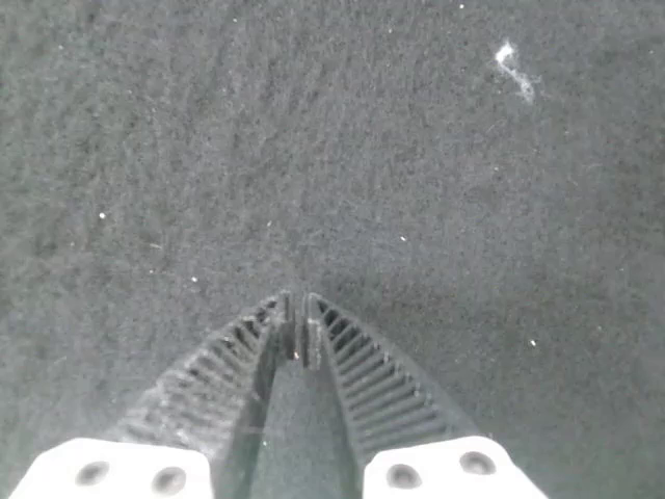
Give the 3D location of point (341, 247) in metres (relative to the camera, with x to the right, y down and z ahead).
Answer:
(0.004, 0.002, 0.137)

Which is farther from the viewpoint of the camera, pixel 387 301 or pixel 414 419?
pixel 387 301

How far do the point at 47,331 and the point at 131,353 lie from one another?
0.97 inches

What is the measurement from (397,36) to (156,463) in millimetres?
126

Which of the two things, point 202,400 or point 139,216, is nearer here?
point 202,400

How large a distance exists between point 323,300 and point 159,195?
57 mm

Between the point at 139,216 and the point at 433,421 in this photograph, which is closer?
the point at 433,421

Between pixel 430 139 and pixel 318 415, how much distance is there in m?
0.085

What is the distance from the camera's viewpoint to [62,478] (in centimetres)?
7.2

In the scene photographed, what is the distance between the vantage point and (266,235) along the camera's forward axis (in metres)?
0.138

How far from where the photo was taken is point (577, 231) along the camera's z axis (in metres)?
0.137

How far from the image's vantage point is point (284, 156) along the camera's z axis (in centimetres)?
13.9

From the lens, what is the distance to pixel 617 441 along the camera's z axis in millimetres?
132

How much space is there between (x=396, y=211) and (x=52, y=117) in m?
0.106

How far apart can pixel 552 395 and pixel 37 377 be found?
14.4 cm

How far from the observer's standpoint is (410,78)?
0.460 ft

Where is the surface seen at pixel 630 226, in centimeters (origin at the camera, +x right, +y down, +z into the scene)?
(8.8, -0.5, 13.7)

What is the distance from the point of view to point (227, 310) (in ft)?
0.437

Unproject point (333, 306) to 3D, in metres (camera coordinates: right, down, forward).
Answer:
(0.002, 0.016, 0.120)

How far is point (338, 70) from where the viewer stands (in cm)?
14.0

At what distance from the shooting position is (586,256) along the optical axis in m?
0.137
